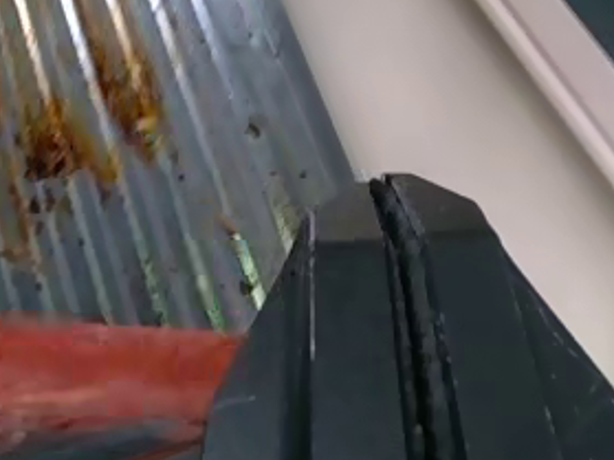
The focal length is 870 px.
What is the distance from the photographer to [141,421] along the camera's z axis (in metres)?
0.209

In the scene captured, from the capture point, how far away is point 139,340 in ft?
0.706

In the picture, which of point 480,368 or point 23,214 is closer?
point 480,368

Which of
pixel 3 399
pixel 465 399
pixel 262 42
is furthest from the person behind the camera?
pixel 262 42

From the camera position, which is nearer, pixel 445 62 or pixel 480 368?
pixel 480 368

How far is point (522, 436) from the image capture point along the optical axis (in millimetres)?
62

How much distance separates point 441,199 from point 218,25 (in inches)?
8.41

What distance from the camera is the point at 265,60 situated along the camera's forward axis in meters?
0.281

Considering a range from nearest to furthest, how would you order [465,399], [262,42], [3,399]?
[465,399], [3,399], [262,42]

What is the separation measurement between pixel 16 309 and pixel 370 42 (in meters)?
0.157

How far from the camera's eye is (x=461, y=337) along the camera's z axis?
0.068 meters

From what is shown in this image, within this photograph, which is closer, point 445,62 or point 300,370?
point 300,370

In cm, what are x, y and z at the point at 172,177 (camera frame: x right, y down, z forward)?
(-3.9, -1.6, 25.7)

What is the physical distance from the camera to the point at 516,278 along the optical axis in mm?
76

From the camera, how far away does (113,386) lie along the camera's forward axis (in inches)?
8.11

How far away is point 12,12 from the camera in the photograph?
270 millimetres

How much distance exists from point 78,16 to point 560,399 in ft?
0.799

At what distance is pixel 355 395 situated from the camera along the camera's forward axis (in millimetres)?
64

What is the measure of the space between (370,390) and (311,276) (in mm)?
14

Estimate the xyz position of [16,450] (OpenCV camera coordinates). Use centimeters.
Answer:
(-6.5, 4.9, 20.3)

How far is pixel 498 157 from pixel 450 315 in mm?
233

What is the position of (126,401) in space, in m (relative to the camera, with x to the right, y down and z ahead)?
(-0.041, 0.039, 0.206)
